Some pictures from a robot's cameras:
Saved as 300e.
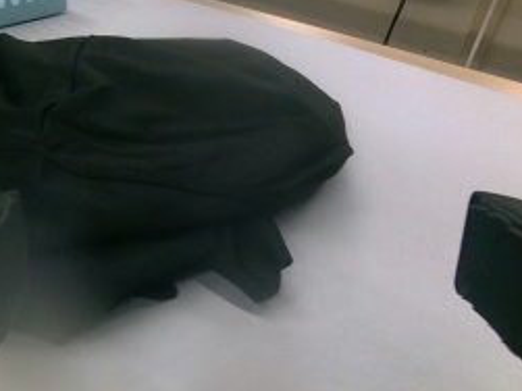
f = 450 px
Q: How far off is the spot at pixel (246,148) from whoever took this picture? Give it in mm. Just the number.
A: 214
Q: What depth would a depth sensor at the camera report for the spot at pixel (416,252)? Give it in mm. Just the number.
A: 224
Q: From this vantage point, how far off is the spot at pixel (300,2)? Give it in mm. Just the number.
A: 1523
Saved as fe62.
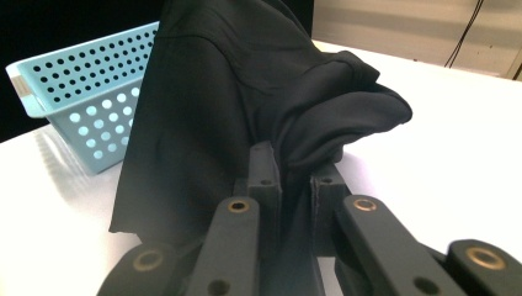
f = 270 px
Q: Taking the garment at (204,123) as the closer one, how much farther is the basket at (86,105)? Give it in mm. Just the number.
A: 80
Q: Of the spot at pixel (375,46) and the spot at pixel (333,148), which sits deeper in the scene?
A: spot at pixel (375,46)
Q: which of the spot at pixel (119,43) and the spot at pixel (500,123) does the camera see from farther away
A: spot at pixel (119,43)
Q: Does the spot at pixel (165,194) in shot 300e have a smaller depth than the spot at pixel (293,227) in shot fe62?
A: no
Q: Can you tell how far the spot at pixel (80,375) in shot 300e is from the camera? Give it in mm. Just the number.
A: 149
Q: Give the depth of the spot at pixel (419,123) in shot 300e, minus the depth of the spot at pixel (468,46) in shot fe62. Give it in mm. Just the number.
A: -845
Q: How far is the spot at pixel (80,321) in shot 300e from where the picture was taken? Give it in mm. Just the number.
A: 164
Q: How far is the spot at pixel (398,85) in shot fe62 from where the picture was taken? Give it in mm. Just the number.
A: 376
